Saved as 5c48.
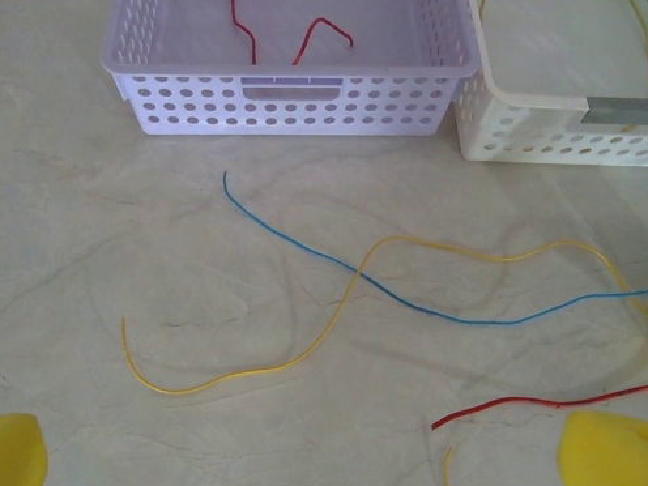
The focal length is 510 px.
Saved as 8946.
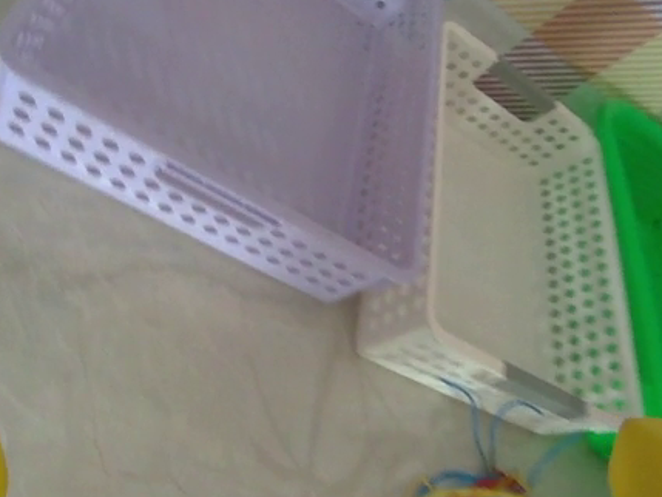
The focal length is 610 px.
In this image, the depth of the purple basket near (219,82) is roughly 43.5 cm.
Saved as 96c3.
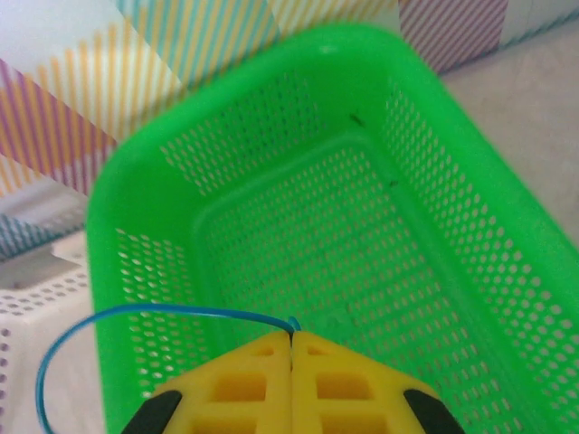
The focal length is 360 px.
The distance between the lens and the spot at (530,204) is 17.0 cm.
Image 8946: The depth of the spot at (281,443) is 36.1 cm.
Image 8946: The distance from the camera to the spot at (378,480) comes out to 39.2 cm.
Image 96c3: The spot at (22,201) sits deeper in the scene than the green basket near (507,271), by 17.7 cm.
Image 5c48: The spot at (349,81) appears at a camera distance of 34.7 cm.
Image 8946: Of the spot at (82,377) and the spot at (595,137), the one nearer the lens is the spot at (82,377).
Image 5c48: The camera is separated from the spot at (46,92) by 41.8 cm.
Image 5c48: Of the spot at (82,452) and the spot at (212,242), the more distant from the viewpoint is the spot at (212,242).
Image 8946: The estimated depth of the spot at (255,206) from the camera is 31.1 cm.
